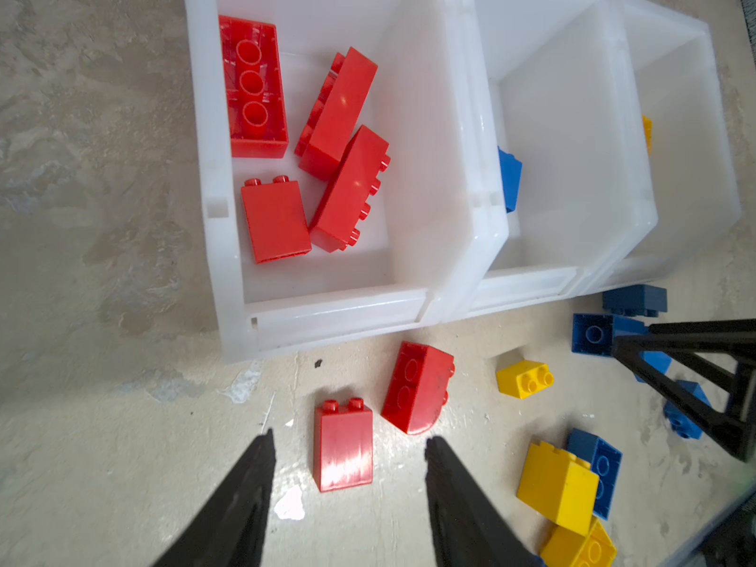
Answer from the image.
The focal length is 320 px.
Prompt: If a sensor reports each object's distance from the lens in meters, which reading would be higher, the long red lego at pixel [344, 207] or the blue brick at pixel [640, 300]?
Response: the blue brick

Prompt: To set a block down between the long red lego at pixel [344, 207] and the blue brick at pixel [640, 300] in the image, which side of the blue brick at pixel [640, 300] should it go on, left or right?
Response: left

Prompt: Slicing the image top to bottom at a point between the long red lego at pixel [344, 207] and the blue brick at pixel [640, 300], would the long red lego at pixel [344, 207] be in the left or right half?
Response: left

